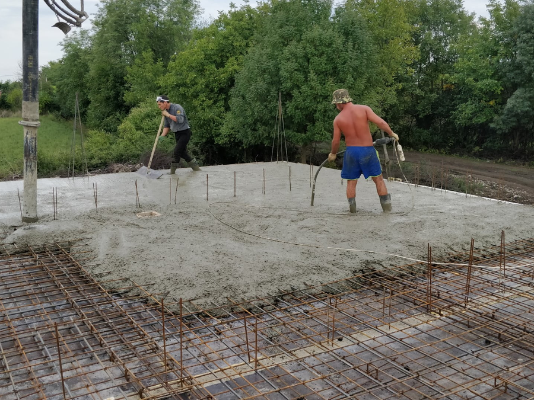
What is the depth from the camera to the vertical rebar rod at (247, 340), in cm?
370.8
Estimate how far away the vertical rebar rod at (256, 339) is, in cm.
366.8
